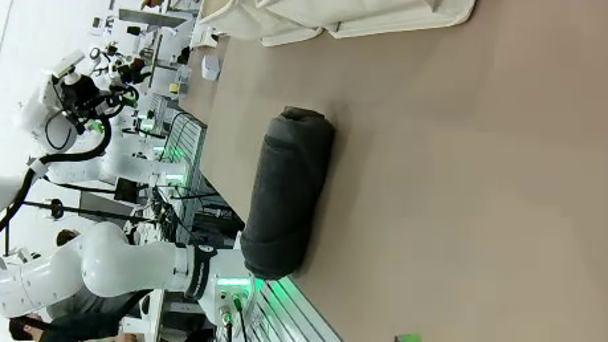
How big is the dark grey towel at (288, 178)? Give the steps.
True size ≈ 20.7 cm
Edge pixels: (264, 279), (306, 110)
Size in pixels = √((306 - 264)² + (279 - 110)²) = 174 px
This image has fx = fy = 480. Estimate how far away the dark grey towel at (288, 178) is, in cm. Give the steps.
Depth = focal length × true size / size in pixels = 480 × 20.7 / 174 = 57.1 cm
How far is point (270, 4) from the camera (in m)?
0.517
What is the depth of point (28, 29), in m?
4.272
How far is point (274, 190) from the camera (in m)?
0.553
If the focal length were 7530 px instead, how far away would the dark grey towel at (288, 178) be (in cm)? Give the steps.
Depth = focal length × true size / size in pixels = 7530 × 20.7 / 174 = 895.8 cm
